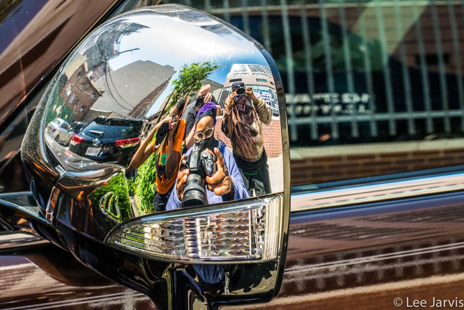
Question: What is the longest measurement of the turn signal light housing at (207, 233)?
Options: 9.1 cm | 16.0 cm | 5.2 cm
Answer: 16.0 cm

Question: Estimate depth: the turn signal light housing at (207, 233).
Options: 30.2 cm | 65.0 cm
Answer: 65.0 cm

